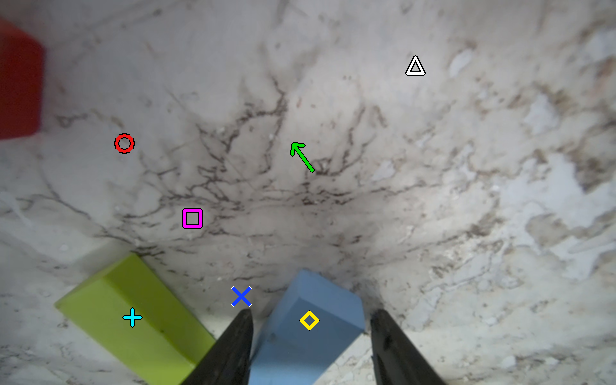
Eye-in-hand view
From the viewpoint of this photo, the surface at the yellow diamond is 0.08 m away.
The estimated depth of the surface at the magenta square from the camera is 0.09 m.
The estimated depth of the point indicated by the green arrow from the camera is 0.07 m.
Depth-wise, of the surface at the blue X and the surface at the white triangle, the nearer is the surface at the white triangle.
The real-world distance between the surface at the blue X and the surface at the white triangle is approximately 0.11 m.
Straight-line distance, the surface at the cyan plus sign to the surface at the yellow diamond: 0.07 m.
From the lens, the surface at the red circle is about 0.08 m away.
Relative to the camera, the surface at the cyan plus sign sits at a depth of 0.08 m.
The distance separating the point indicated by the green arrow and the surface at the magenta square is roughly 0.05 m.
